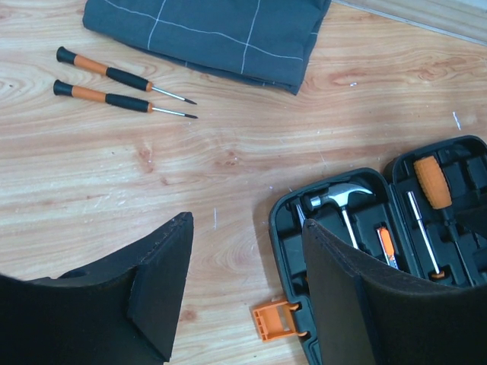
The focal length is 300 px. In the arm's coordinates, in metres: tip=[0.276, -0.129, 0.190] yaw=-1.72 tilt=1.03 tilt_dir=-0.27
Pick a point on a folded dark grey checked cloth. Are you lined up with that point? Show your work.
Folded dark grey checked cloth: at (221, 31)
Going straight down, the gripper lands at: (218, 225)
Error right in the picture ≈ -0.007 m
Error up in the picture ≈ 0.201 m
Picture right, in the arm's axes = (cos(yaw), sin(yaw)) = (cos(-1.72), sin(-1.72)) = (-0.149, -0.989)
Picture up, in the arm's axes = (-sin(yaw), cos(yaw)) = (0.989, -0.149)
Move = error right × picture right + error up × picture up = -0.007 × (-0.149, -0.989) + 0.201 × (0.989, -0.149) = (0.200, -0.023) m
Target = tip + move = (0.276, -0.129) + (0.200, -0.023) = (0.476, -0.152) m
Distance to move = √(0.200² + (-0.023)²) = 0.201 m
Lined up (within 0.02 m)? 0.201 ≥ 0.02, so no
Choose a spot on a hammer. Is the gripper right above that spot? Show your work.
Hammer: at (338, 196)
Going straight down, the gripper lands at: (218, 225)
Error right in the picture ≈ 0.128 m
Error up in the picture ≈ 0.033 m
Picture right, in the arm's axes = (cos(yaw), sin(yaw)) = (cos(-1.72), sin(-1.72)) = (-0.149, -0.989)
Picture up, in the arm's axes = (-sin(yaw), cos(yaw)) = (0.989, -0.149)
Move = error right × picture right + error up × picture up = 0.128 × (-0.149, -0.989) + 0.033 × (0.989, -0.149) = (0.014, -0.132) m
Target = tip + move = (0.276, -0.129) + (0.014, -0.132) = (0.290, -0.261) m
Distance to move = √(0.014² + (-0.132)²) = 0.133 m
Lined up (within 0.02 m)? 0.133 ≥ 0.02, so no
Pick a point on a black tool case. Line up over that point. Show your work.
Black tool case: at (275, 220)
Going straight down, the gripper lands at: (218, 225)
Error right in the picture ≈ 0.057 m
Error up in the picture ≈ 0.006 m
Picture right, in the arm's axes = (cos(yaw), sin(yaw)) = (cos(-1.72), sin(-1.72)) = (-0.149, -0.989)
Picture up, in the arm's axes = (-sin(yaw), cos(yaw)) = (0.989, -0.149)
Move = error right × picture right + error up × picture up = 0.057 × (-0.149, -0.989) + 0.006 × (0.989, -0.149) = (-0.003, -0.057) m
Target = tip + move = (0.276, -0.129) + (-0.003, -0.057) = (0.273, -0.186) m
Distance to move = √((-0.003)² + (-0.057)²) = 0.057 m
Already lined up (within 0.02 m)? 0.057 ≥ 0.02, so no
